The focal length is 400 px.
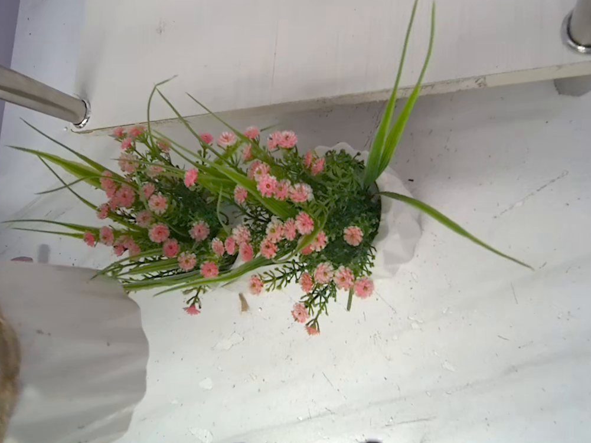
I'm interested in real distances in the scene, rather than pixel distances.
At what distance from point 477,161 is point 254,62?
196mm

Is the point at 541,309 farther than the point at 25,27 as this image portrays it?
No

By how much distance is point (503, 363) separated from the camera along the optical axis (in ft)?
0.911

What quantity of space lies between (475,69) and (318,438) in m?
0.290

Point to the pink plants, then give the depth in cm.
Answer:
[230,218], 24.0 cm

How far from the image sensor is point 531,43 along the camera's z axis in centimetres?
24.3

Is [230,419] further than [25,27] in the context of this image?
No

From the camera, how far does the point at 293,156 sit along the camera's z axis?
0.211m

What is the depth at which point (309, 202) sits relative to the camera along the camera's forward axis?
0.684 feet

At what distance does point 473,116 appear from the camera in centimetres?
31.4

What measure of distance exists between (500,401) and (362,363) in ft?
0.337

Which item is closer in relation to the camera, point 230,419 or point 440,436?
point 440,436

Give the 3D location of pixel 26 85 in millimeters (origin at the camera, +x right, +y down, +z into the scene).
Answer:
(-258, -120, 389)

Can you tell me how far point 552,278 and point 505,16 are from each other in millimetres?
164

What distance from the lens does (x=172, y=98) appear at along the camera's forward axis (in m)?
0.384

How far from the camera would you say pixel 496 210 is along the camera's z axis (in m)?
0.296

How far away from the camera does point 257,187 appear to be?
0.203 meters

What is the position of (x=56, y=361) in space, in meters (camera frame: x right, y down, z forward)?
(-0.094, 0.052, 0.155)
